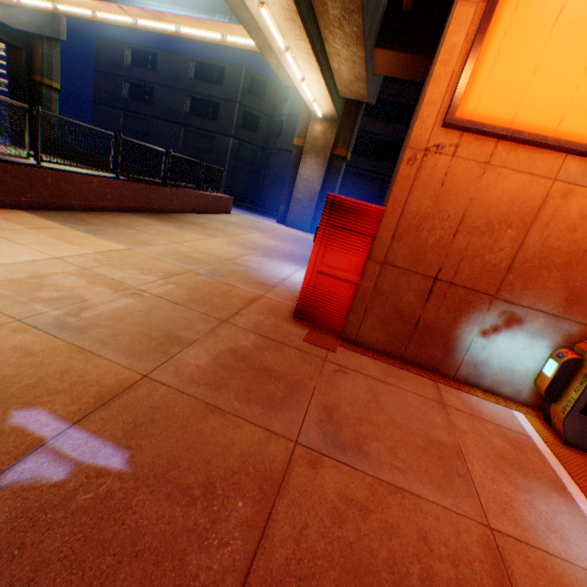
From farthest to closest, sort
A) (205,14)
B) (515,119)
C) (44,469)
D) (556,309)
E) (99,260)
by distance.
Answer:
(205,14), (99,260), (556,309), (515,119), (44,469)

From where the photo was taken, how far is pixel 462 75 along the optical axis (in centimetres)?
324

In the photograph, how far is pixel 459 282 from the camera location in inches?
155

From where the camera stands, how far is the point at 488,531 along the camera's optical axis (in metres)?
2.12

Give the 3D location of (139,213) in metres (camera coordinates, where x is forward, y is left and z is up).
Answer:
(9.88, 5.17, 2.70)

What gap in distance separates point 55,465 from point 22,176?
7.42 meters

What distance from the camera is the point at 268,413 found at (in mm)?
2656

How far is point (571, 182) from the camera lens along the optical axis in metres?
3.37

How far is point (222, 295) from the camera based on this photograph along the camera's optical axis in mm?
4973

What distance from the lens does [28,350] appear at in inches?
103

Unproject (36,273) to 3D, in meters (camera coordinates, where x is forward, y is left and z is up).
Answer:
(3.98, 3.49, 0.27)

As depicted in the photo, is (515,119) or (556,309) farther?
(556,309)

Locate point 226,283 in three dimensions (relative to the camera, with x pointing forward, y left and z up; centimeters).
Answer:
(557, 128, 18)

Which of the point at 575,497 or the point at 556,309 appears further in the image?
the point at 556,309

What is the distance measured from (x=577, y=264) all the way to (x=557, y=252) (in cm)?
27

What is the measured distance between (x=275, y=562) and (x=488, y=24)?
5030 mm

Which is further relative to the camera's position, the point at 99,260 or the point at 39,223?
the point at 39,223

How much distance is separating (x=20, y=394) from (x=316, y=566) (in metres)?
2.34

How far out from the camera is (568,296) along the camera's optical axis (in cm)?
364

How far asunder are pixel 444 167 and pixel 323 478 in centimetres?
369

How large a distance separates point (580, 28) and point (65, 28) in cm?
2990

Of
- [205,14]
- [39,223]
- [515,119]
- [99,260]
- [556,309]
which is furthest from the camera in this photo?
[205,14]

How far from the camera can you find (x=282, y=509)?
1881mm
